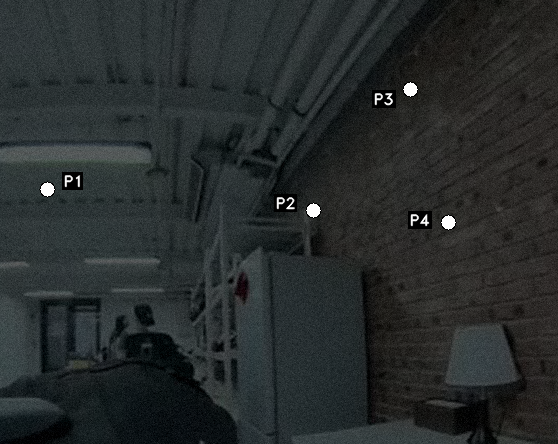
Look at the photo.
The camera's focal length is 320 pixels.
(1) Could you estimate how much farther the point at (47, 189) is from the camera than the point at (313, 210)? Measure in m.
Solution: 0.87 metres
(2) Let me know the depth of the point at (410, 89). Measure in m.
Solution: 1.49 metres
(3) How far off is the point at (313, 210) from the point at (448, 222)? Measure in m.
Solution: 1.25 metres
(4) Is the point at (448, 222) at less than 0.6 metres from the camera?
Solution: no
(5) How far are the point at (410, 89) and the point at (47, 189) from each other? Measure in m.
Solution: 3.73 metres
